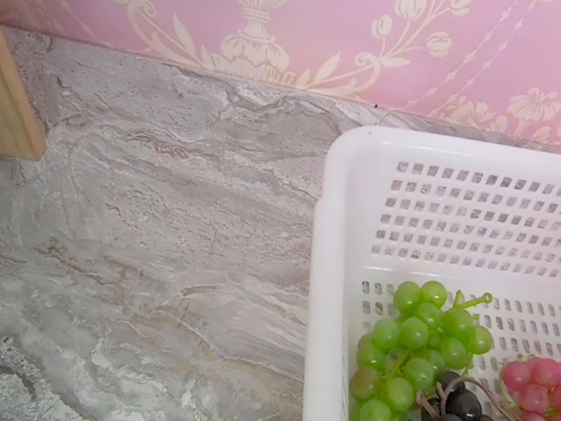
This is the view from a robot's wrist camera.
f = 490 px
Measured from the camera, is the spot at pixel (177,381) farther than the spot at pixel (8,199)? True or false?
False

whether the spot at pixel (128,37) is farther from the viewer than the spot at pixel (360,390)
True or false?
True

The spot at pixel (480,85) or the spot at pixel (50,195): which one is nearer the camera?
The spot at pixel (50,195)

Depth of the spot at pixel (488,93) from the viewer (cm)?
Around 47.4cm

